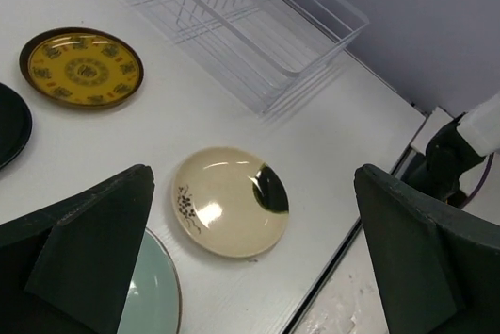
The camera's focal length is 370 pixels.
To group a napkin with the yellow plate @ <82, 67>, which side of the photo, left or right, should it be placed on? Left
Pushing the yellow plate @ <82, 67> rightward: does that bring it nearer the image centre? Yes
